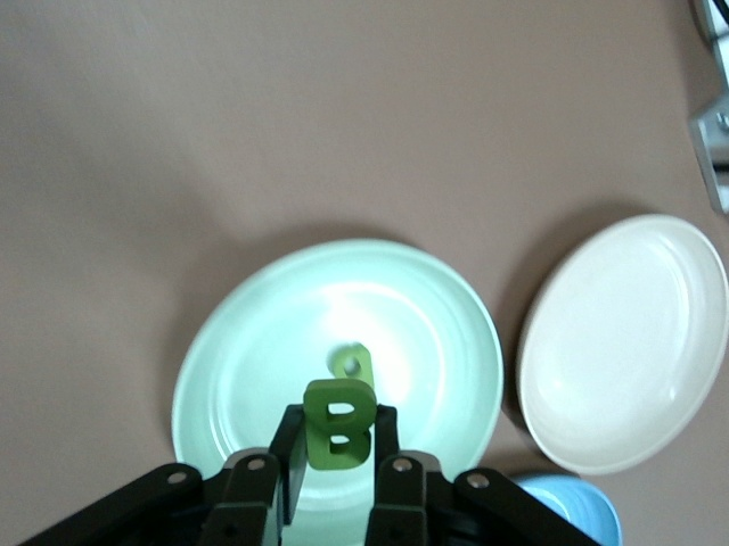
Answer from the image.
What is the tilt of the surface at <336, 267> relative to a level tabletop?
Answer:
32 deg
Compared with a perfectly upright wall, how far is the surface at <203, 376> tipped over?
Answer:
51 deg
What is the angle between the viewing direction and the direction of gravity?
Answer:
21 deg
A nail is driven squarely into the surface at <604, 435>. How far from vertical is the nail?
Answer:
22 deg
